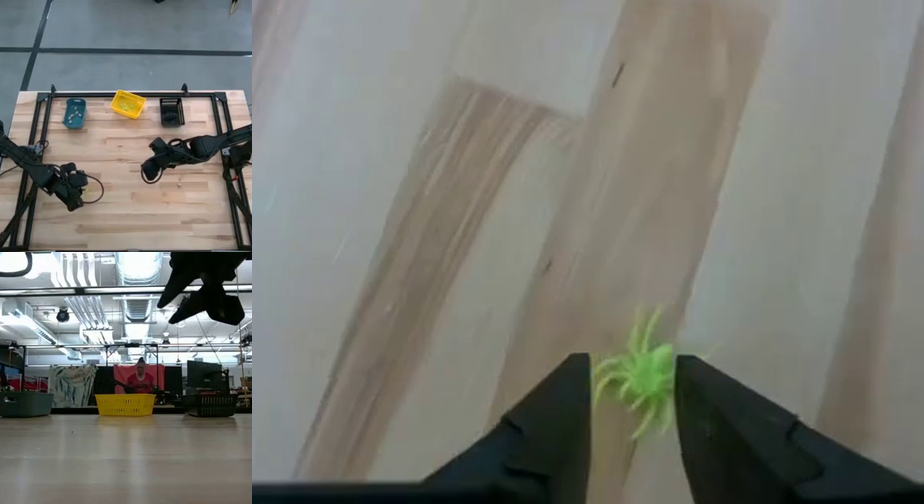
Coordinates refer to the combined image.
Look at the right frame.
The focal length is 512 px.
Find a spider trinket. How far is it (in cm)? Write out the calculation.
Location: (638, 383)
Edges: (635, 315), (635, 440)
Span in the image = 440 - 315 = 125 px
Real span ≈ 3.4 cm
Distance = focal length * real span / span in the image = 512 * 3.4 / 125 = 13.9 cm
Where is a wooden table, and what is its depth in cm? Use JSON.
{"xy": [395, 236], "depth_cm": 14.1}
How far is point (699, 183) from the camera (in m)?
0.146
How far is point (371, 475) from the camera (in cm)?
13.6
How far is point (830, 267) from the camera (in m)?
0.145
